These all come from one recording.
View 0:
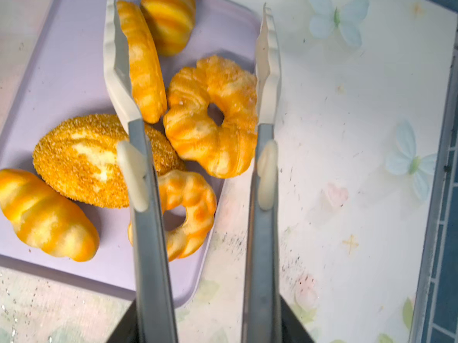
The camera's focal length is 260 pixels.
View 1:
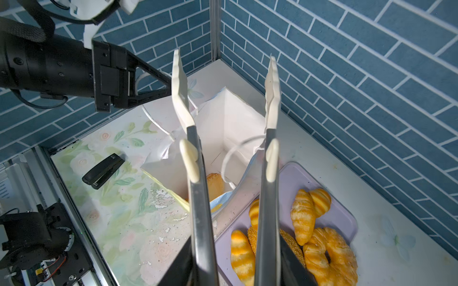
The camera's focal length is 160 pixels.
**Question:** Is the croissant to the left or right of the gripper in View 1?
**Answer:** Right

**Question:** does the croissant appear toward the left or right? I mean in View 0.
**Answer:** Left

